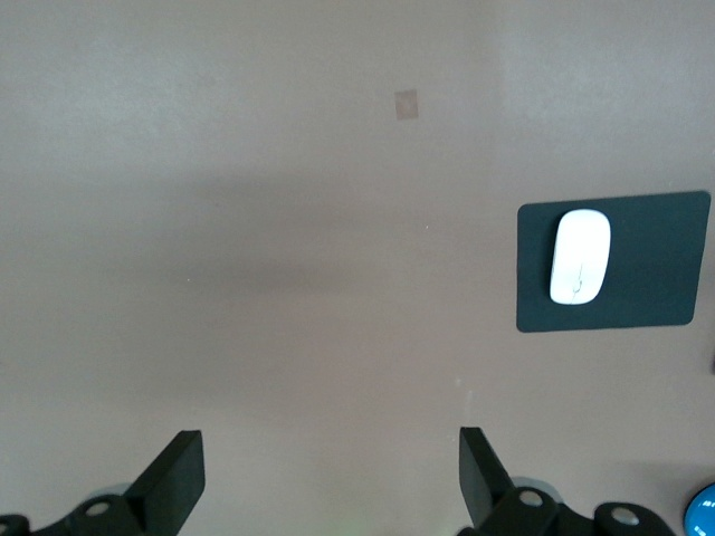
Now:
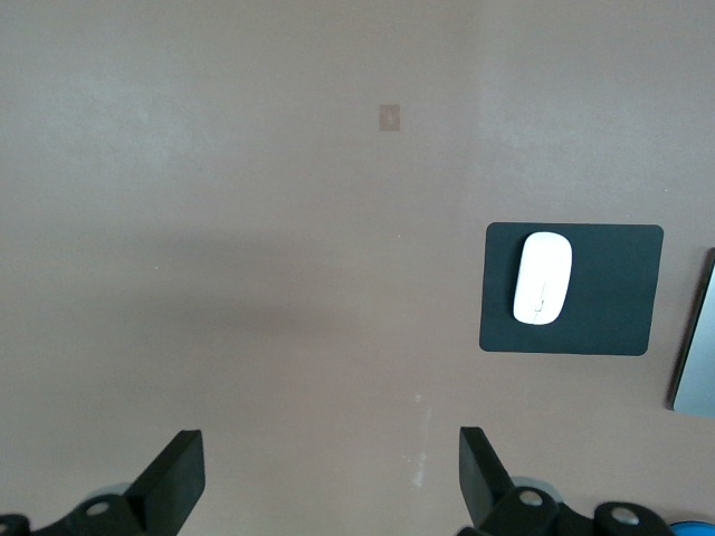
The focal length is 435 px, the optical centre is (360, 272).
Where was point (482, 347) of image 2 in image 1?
[519, 329]
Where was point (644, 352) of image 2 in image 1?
[689, 321]
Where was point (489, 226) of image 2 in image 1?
[521, 208]
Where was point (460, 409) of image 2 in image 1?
[502, 389]
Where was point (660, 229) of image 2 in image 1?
[707, 195]
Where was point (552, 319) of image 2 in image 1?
[591, 298]
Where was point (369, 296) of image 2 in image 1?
[401, 289]
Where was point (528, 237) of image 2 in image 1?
[563, 216]
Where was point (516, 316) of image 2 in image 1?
[554, 297]
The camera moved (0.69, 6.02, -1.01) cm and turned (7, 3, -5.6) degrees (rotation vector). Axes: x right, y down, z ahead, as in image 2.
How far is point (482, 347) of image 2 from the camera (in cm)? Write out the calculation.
Match in image 1: (519, 329)
Lens distortion: small
With the camera's turn undone = (519, 329) rotated by (-7, -3, 5.6) degrees = (488, 397)
Disparity in y = 397 - 347 = 50 px
Pixels from centre = 397 - 272 = 125 px
Depth = (focal length * move down - pixels from centre * move ahead) / disparity = (435 * 6.02 - 125 * (-1.01)) / 50 = (2618.7 - (-126.25)) / 50 = 2744.95 / 50 = 54.9 cm
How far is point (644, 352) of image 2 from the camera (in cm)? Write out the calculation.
Match in image 1: (689, 321)
Lens distortion: small
With the camera's turn undone = (689, 321) rotated by (-7, -3, 5.6) degrees = (654, 404)
Disparity in y = 404 - 352 = 52 px
Pixels from centre = 404 - 272 = 132 px
Depth = (focal length * move down - pixels from centre * move ahead) / disparity = (435 * 6.02 - 132 * (-1.01)) / 52 = (2618.7 - (-133.32)) / 52 = 2752.02 / 52 = 52.9 cm
